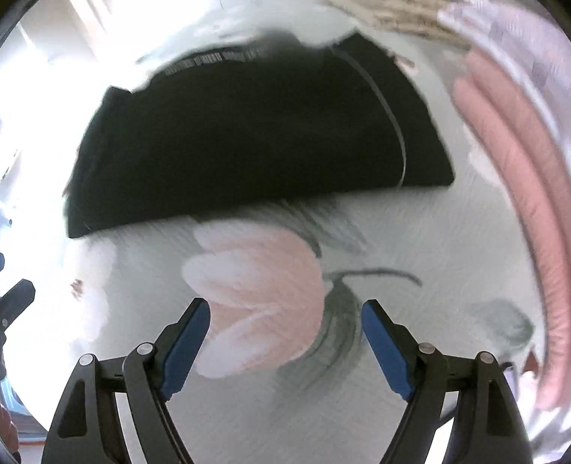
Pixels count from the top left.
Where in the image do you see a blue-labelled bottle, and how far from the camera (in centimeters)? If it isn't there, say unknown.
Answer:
unknown
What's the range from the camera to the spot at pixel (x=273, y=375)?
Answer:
The spot at pixel (x=273, y=375) is at a depth of 18.6 cm.
